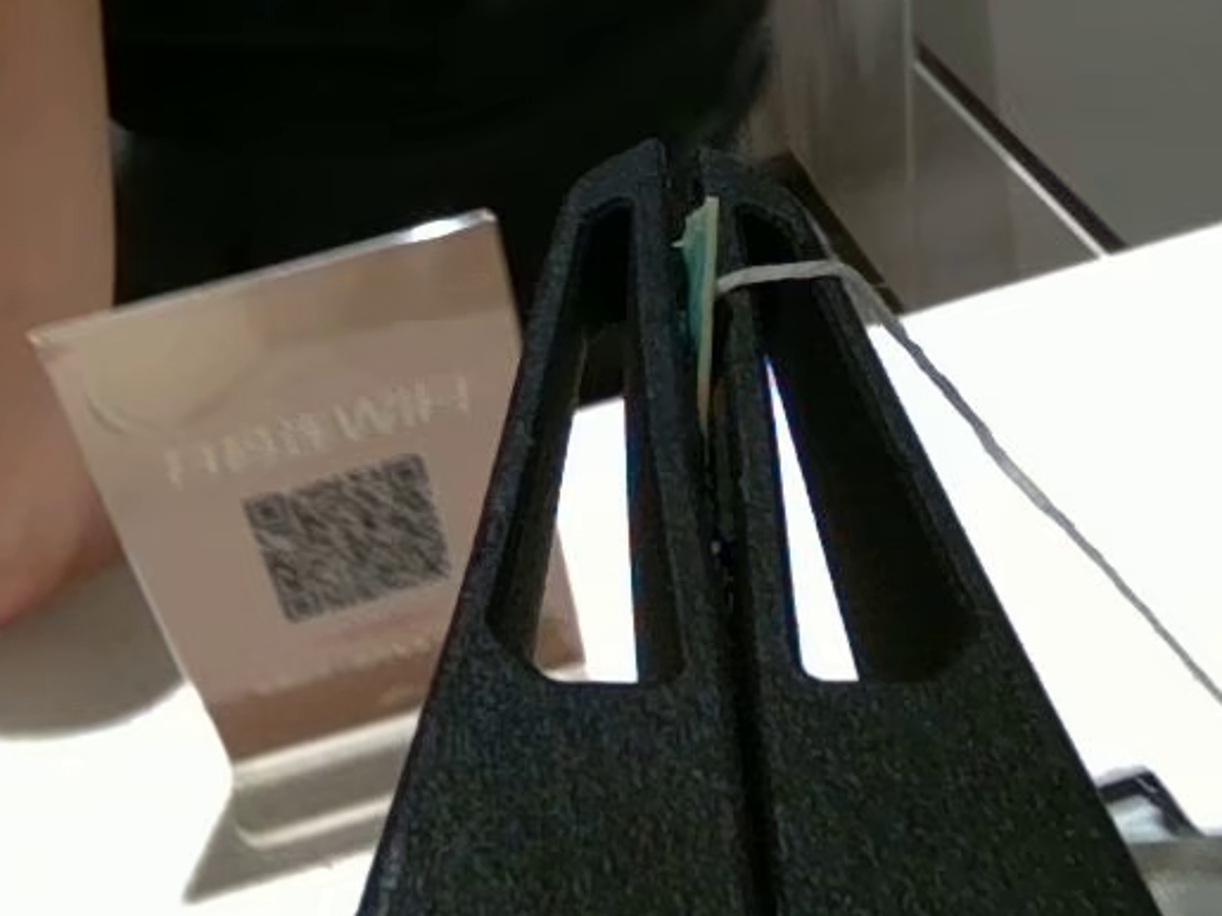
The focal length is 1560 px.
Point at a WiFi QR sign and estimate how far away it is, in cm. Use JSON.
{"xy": [347, 528], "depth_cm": 38.0}
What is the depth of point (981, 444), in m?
0.464
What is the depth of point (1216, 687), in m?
0.387
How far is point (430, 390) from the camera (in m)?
0.362
